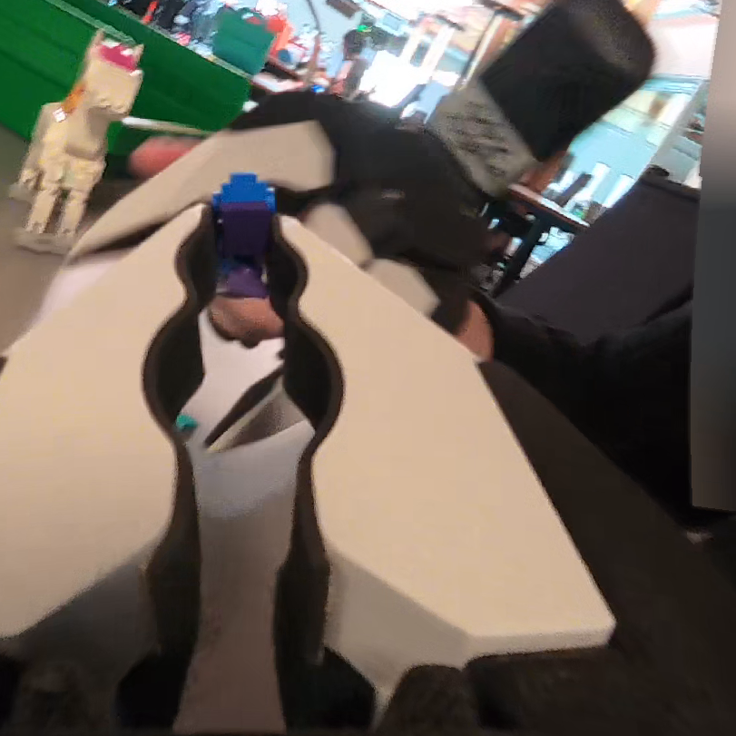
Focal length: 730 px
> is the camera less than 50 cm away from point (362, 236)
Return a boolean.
True
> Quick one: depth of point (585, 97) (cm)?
Around 23.7 cm.
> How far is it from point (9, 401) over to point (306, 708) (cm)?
About 14.5 cm.
